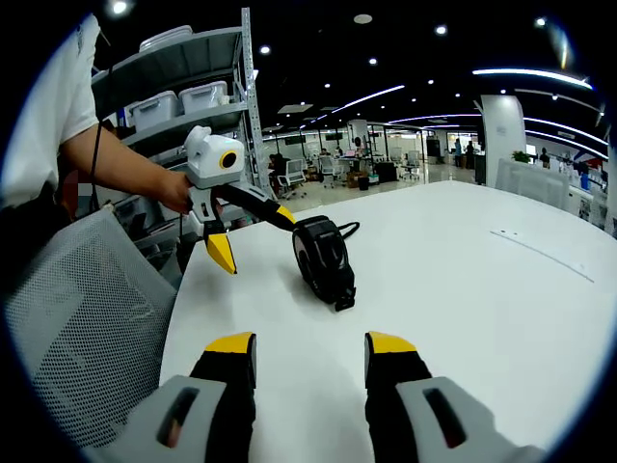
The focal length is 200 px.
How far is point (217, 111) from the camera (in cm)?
75.9
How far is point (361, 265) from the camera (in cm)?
28.7
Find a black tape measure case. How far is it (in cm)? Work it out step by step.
Position in the image: (320, 248)
Edges: (321, 299), (326, 217)
Size in pixels = √((326 − 321)² + (299 − 217)²) = 82 px
Physical size ≈ 9.1 cm
Distance = focal length × physical size / size in pixels = 200 × 9.1 / 82 = 22.2 cm
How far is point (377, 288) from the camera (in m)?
0.233
